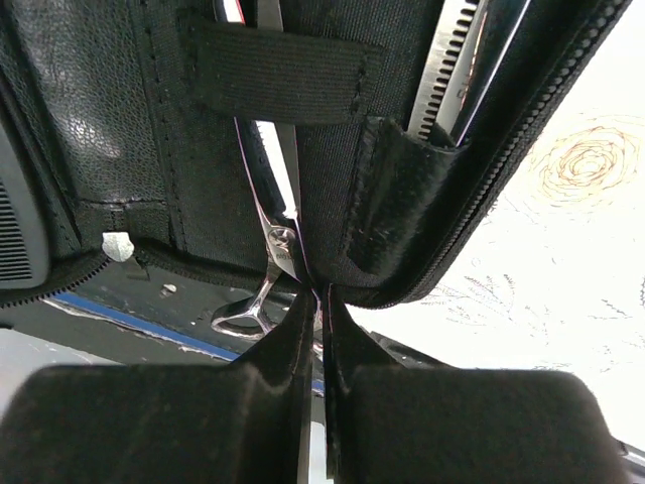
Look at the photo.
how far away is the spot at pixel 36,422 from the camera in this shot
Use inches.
1.2 in.
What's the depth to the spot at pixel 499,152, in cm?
8.9 cm.
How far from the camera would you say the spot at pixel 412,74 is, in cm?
8.3 cm.
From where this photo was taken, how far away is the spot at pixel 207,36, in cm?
7.8 cm.
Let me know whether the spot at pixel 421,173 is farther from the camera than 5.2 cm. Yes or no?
Yes.
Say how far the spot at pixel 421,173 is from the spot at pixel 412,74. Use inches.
0.9 in.
